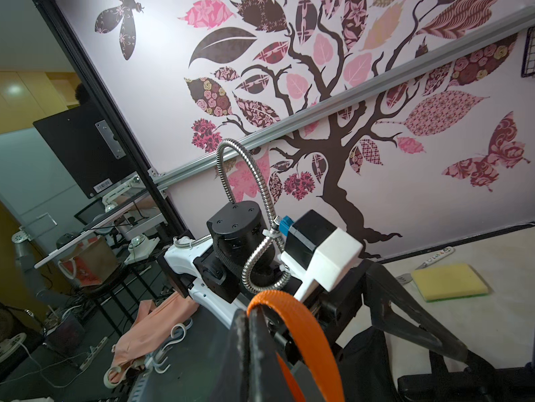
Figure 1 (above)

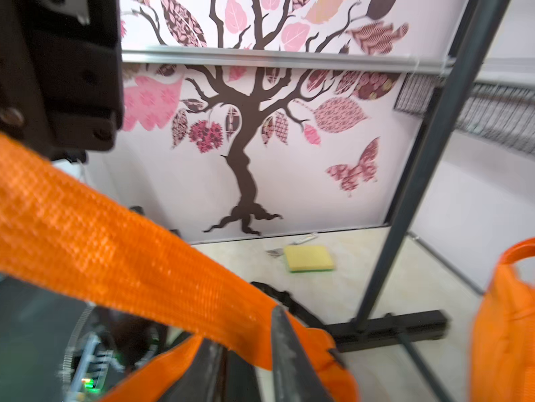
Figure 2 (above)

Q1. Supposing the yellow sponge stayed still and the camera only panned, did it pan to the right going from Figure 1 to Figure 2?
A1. yes

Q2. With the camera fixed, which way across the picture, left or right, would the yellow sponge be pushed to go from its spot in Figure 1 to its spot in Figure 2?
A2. left

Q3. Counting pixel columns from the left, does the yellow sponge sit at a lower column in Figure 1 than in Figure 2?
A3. no

